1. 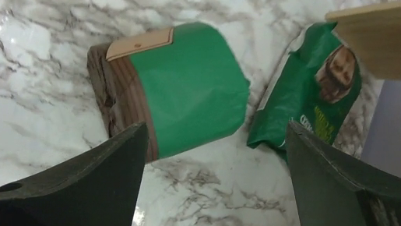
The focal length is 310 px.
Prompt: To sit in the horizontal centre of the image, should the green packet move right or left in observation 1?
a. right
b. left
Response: b

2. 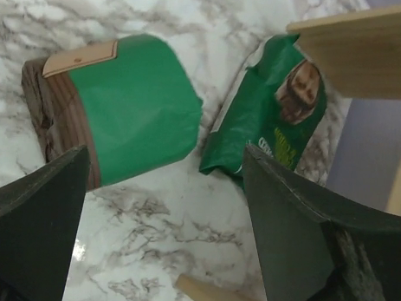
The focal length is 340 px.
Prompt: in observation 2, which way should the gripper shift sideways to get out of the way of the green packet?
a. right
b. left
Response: b

